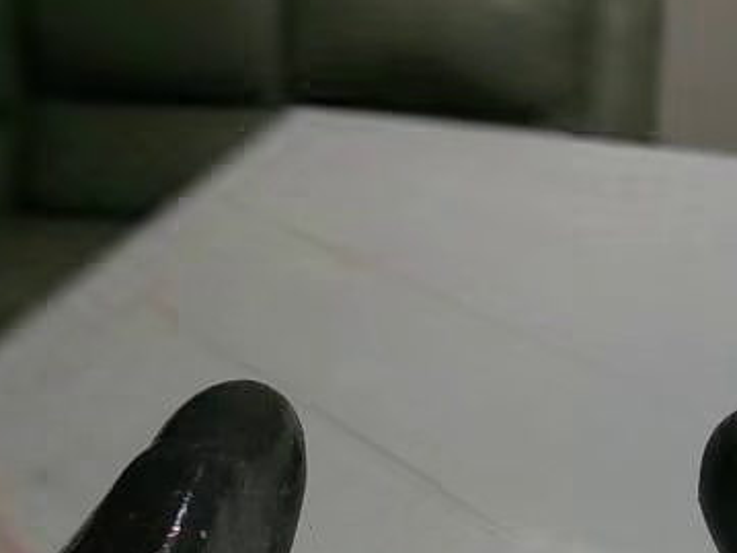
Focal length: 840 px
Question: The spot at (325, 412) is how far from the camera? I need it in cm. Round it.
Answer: Roughly 31cm

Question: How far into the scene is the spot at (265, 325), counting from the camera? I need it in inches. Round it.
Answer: Roughly 15in

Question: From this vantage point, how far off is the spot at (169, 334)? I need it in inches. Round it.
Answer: Roughly 15in

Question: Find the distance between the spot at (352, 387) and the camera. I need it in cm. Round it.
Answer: Roughly 33cm

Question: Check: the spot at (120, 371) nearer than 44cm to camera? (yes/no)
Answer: Yes

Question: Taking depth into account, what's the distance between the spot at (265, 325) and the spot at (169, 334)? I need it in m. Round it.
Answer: Roughly 0.04m

